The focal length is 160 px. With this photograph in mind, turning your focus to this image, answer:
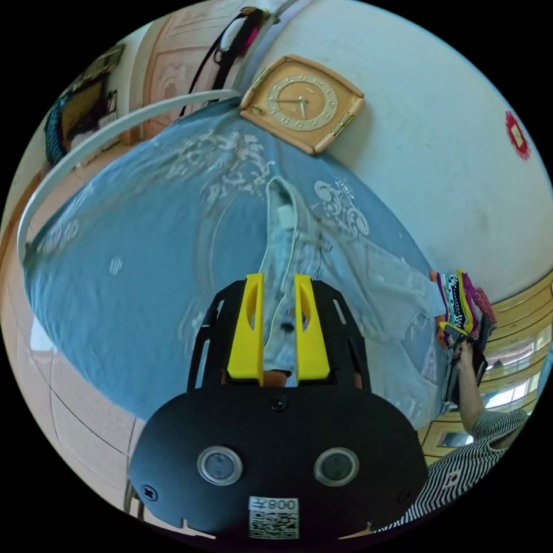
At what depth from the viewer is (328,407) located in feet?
0.15

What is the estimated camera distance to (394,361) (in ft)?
1.16

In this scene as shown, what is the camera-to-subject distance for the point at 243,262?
261 mm

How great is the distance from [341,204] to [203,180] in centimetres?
39.6

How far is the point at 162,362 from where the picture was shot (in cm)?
16.5

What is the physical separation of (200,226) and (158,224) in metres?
0.07

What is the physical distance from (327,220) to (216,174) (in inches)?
11.36

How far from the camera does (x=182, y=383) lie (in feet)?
0.55

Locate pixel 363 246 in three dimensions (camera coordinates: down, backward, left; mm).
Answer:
(-103, -432, -251)

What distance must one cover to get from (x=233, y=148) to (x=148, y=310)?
1.386 feet

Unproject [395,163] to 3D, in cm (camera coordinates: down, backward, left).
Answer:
(-50.0, -46.9, -49.8)

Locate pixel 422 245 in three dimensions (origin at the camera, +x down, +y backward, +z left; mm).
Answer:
(-208, -708, -841)

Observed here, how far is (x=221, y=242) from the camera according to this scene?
25.3 cm

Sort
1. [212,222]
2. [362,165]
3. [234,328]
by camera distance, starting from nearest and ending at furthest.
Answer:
1. [234,328]
2. [212,222]
3. [362,165]

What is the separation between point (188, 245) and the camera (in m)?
0.23

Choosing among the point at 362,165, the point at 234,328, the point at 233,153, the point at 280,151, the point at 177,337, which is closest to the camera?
the point at 234,328

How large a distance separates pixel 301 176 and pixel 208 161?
25.8cm

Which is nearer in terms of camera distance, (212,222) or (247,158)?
(212,222)

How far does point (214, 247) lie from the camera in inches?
9.67

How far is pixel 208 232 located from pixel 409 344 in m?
0.67

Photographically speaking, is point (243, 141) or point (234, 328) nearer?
point (234, 328)

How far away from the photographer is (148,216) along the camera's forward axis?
0.21m
